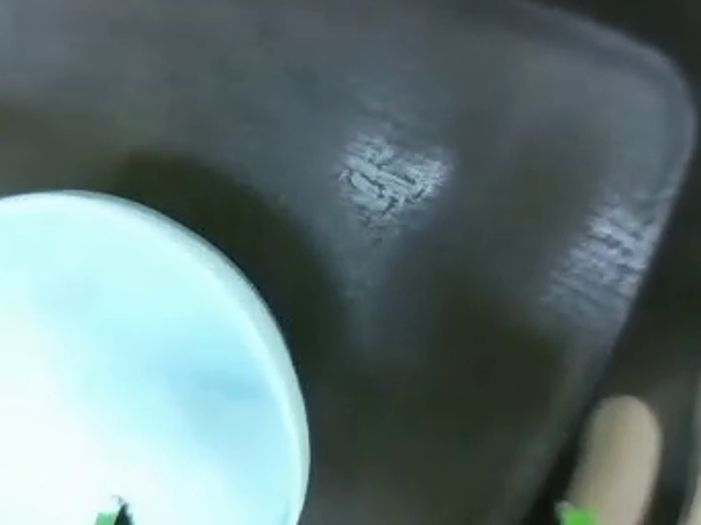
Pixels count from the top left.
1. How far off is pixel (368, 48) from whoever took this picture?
0.179 m.
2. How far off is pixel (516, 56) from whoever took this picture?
0.171 m.
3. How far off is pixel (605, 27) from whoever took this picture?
0.163 m.
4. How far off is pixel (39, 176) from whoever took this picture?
0.213 m.
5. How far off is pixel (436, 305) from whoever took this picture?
0.191 m.
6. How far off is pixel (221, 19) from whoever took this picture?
0.187 m.
